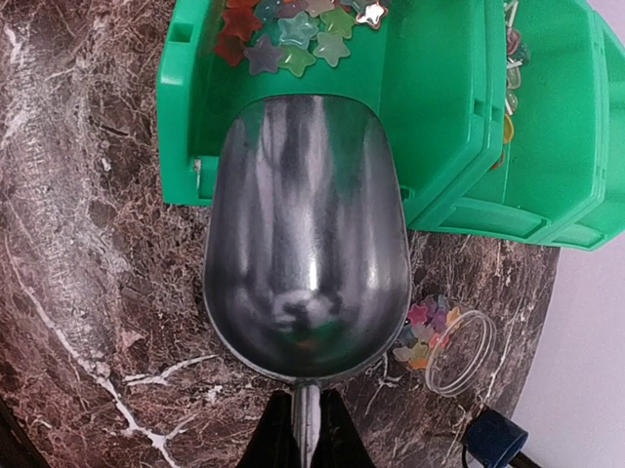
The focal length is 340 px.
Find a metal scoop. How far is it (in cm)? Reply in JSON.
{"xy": [307, 268], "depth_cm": 8.4}
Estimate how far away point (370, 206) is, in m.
0.09
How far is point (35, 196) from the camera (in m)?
0.15
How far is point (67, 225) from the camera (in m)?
0.17
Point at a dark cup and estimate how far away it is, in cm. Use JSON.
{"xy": [493, 439], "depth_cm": 39.7}
